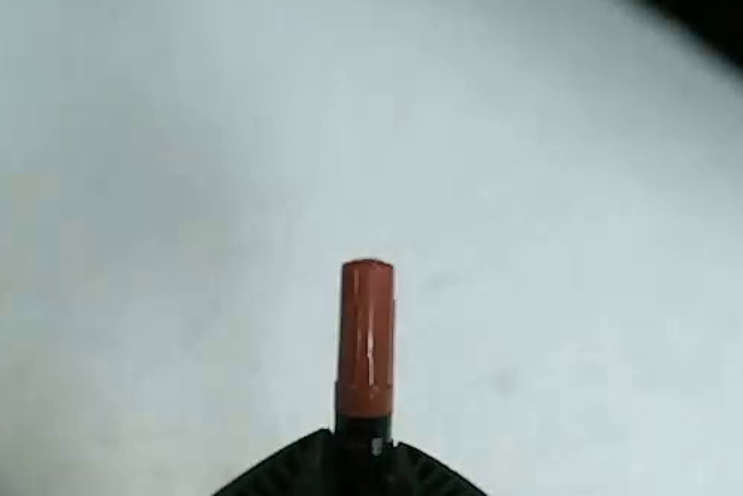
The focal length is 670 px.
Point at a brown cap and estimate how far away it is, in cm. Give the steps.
Pixel: (367, 297)
Edge pixels: (364, 416), (367, 260)
Apparent span = sqrt((367 - 364)^2 + (416 - 260)^2) = 156 px
Actual span: about 3.0 cm
Distance = focal length * actual span / apparent span = 670 * 3.0 / 156 = 12.9 cm
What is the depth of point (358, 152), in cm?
27.5
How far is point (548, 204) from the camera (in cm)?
28.6
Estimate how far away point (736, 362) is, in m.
0.297
